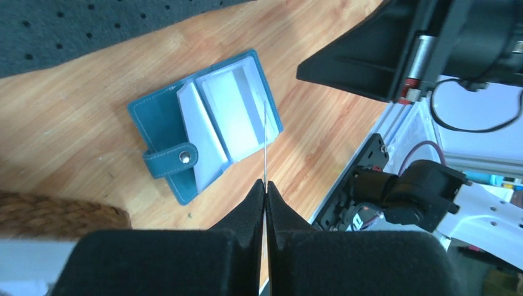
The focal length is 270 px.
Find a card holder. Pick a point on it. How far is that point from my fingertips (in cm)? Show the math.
Where the fingertips would meet: at (265, 183), depth ≈ 14.9 cm
Card holder: at (200, 119), depth ≈ 25.5 cm
Ahead = object depth - fingertip depth = 25.5 - 14.9 = 10.6 cm
Right of the fingertips ≈ -6.2 cm
Down from the fingertips ≈ -4.8 cm
Distance = √(ahead² + right² + down²) = √(10.6² + (-6.2)² + (-4.8)²) = 13.2 cm
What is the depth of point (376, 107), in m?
0.47
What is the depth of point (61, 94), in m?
0.20
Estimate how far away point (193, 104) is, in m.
0.25
